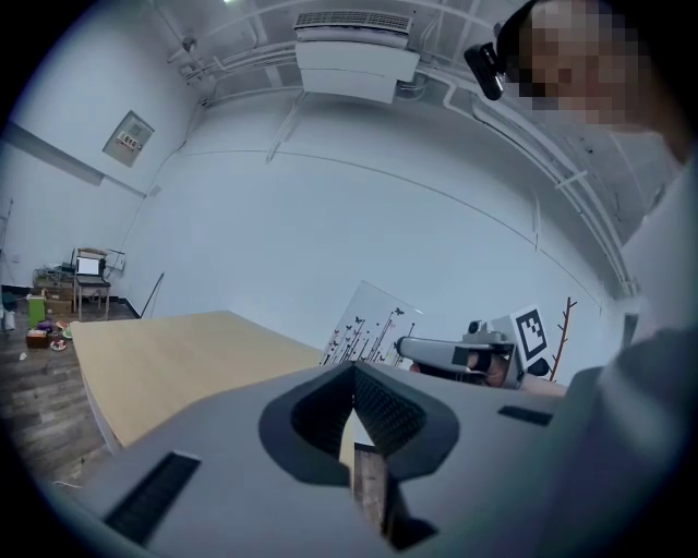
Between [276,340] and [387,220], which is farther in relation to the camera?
[387,220]

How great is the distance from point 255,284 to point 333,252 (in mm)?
598

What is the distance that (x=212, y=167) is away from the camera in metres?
1.15

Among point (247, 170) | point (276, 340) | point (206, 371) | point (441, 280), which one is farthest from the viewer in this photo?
point (247, 170)

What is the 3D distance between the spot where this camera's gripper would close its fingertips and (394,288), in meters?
0.97

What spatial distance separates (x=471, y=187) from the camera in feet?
3.54

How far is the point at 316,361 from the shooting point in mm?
845

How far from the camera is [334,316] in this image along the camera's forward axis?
1043mm

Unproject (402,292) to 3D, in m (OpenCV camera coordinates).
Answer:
(0.347, 0.089, 1.040)

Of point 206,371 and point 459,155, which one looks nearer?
point 206,371

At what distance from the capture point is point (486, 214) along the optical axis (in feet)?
3.48

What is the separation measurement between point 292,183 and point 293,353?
3.880ft

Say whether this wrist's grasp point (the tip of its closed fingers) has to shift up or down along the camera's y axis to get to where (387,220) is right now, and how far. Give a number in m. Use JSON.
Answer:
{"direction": "up", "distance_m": 0.454}

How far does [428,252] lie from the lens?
3.450ft

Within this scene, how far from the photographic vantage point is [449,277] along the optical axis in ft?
3.40

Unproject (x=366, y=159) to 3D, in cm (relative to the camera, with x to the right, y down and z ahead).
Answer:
(13.4, -93.3, 111.2)

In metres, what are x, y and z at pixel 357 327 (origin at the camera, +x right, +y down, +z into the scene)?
(0.009, 0.059, 0.194)

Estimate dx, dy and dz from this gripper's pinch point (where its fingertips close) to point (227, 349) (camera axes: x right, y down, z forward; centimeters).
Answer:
(-55.9, 26.4, 49.7)

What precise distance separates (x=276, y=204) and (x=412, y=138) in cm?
128.2

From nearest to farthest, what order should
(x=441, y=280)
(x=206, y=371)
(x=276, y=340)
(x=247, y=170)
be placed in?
(x=206, y=371) → (x=276, y=340) → (x=441, y=280) → (x=247, y=170)

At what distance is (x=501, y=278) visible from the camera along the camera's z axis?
40.23 inches

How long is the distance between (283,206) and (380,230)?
725 mm

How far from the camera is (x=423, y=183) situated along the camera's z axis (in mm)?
1087

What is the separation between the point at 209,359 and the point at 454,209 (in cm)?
167.5

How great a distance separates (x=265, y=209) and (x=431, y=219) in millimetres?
1220

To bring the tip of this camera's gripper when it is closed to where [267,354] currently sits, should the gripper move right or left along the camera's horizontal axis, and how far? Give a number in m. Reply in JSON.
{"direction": "left", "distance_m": 0.412}

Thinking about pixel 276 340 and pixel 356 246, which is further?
pixel 356 246
